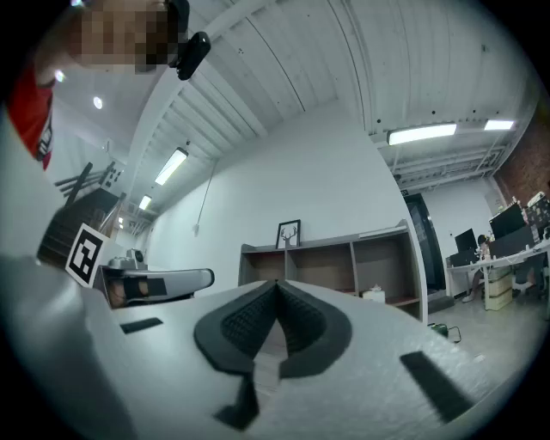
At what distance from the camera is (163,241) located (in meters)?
2.239

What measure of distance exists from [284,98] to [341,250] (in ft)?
5.704

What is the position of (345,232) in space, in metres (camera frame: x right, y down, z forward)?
(0.379, 0.082, 0.663)

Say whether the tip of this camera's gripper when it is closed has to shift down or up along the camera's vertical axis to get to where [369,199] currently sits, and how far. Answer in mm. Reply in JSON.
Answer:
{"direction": "up", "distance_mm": 155}

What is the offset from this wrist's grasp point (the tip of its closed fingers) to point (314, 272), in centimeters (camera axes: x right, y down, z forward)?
(21.8, 24.8, 55.2)

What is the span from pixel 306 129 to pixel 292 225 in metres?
1.056

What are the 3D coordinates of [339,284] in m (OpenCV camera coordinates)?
(0.320, 0.335, 0.573)

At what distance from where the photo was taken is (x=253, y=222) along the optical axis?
1.046 m

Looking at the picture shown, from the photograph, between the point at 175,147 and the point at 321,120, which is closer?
the point at 321,120

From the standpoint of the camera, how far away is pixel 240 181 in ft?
4.592

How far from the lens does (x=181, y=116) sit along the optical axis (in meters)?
1.333

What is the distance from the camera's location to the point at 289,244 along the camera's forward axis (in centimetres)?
76.0

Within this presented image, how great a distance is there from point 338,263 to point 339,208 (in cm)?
32.0

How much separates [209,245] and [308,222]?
105.6 centimetres

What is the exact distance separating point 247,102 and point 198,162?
5.013ft

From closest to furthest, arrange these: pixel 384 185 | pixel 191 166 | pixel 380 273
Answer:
pixel 380 273 → pixel 384 185 → pixel 191 166

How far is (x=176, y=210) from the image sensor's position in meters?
2.348

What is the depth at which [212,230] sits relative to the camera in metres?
1.324

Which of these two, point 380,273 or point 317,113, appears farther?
point 317,113

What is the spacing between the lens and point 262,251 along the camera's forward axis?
72.1 centimetres

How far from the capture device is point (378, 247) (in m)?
0.543

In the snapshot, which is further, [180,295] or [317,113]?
[317,113]

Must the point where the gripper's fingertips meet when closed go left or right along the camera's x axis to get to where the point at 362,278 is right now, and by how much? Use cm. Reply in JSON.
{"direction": "right", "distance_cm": 42.6}

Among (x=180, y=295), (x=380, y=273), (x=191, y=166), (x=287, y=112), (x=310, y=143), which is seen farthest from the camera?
(x=191, y=166)

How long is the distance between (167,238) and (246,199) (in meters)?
2.207

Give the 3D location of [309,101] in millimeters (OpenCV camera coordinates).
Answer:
(411, -1417, 1251)

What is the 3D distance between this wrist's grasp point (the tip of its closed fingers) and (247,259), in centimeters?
76.1
